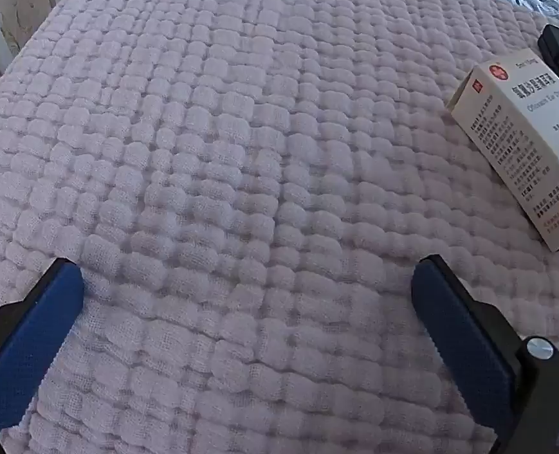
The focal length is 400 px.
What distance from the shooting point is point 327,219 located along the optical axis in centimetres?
12.3

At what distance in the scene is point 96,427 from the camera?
0.090 metres

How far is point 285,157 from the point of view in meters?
0.131

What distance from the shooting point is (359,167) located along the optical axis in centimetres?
13.2

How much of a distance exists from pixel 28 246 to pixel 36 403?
0.051 meters

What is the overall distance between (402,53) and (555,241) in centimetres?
10.4

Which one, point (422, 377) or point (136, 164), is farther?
point (136, 164)

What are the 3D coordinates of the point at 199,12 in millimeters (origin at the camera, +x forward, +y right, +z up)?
(164, -37, 100)

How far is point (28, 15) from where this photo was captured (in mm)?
479

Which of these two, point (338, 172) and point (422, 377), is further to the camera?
point (338, 172)

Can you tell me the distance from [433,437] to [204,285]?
0.080 metres

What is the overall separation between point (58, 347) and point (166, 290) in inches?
1.39

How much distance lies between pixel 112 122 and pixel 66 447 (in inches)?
4.42

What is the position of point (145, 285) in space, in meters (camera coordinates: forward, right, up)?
(0.109, -0.038, -0.018)

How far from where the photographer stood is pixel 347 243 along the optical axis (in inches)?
4.71

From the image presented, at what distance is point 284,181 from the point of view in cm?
12.8

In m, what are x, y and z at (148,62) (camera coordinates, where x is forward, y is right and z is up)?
(0.147, -0.054, 0.067)

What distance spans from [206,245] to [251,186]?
24 millimetres

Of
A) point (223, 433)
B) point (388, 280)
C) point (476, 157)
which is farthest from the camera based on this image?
point (476, 157)

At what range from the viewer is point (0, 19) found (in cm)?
40.1

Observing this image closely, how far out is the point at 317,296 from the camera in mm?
112

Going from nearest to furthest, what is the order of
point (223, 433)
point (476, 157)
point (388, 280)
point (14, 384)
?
point (14, 384)
point (223, 433)
point (388, 280)
point (476, 157)
